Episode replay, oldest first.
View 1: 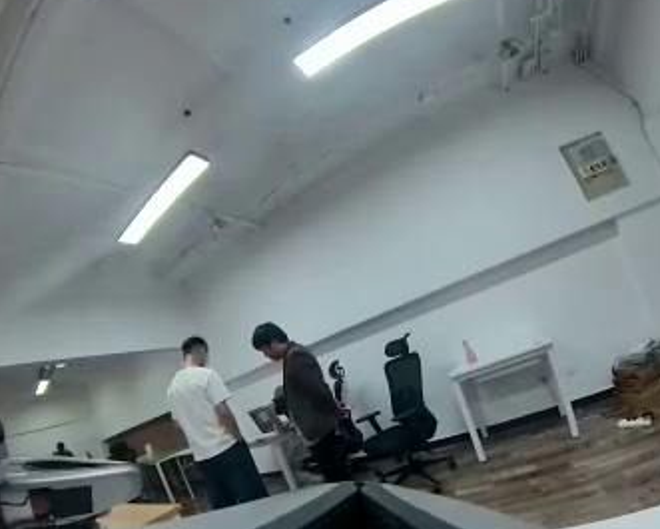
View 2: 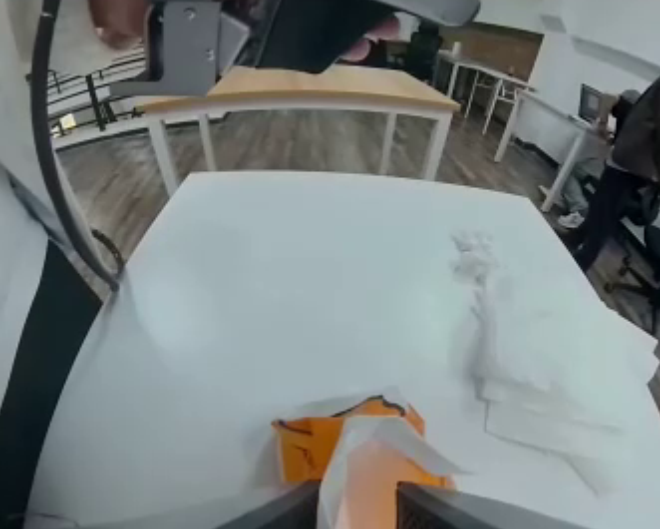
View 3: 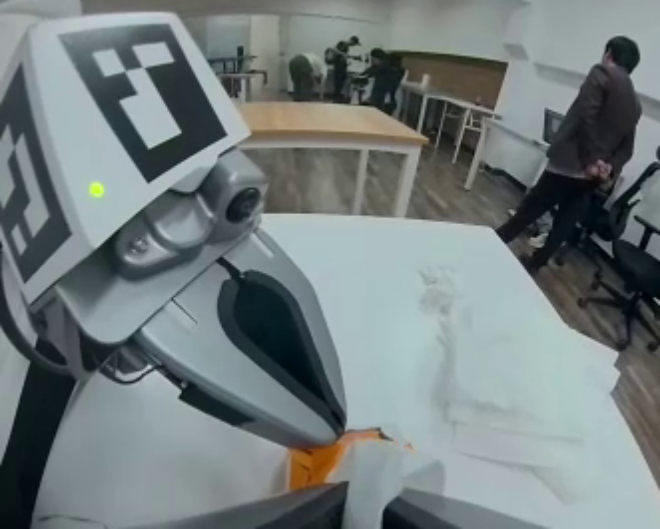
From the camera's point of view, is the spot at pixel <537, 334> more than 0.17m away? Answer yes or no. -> Yes.
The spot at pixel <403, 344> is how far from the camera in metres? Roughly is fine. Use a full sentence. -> The depth of the spot at pixel <403, 344> is 0.3m.
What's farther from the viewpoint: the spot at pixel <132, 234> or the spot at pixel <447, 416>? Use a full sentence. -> Of the spot at pixel <132, 234> and the spot at pixel <447, 416>, the more distant from the viewpoint is the spot at pixel <447, 416>.
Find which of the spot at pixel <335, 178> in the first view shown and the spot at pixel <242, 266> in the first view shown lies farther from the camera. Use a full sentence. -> For the spot at pixel <335, 178> in the first view shown versus the spot at pixel <242, 266> in the first view shown, the deeper object is the spot at pixel <242, 266> in the first view shown.
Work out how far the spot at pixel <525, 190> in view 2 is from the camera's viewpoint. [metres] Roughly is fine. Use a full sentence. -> From the lens, the spot at pixel <525, 190> in view 2 is about 2.1m away.
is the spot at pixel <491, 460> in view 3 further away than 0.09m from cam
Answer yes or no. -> Yes.
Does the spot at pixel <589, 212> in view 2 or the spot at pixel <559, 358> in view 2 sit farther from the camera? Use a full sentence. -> Looking at the spot at pixel <589, 212> in view 2 and the spot at pixel <559, 358> in view 2, the one further back is the spot at pixel <589, 212> in view 2.
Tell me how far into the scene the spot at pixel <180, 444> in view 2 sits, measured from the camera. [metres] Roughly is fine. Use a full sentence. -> By my estimate, the spot at pixel <180, 444> in view 2 is 0.2m from the camera.
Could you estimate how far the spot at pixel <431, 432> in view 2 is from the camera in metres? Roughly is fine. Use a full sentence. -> From where the picture was taken, the spot at pixel <431, 432> in view 2 is about 0.2m away.
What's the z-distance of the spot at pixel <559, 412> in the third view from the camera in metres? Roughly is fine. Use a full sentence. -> The depth at the spot at pixel <559, 412> in the third view is 0.2m.
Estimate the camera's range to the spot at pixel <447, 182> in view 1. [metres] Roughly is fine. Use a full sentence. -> Measured from the camera, the spot at pixel <447, 182> in view 1 is 2.4m away.
